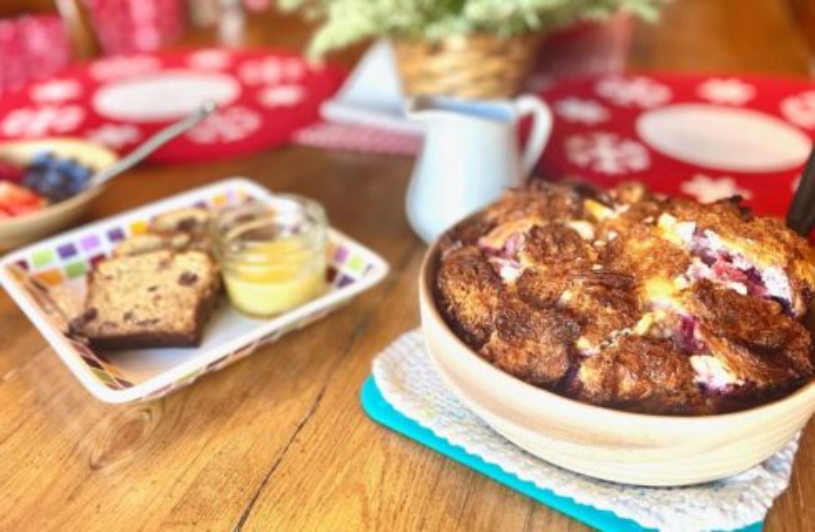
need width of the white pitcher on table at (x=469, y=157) about 124 millimeters
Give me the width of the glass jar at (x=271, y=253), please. about 79 millimeters
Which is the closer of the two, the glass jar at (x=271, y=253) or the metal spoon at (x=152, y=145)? the glass jar
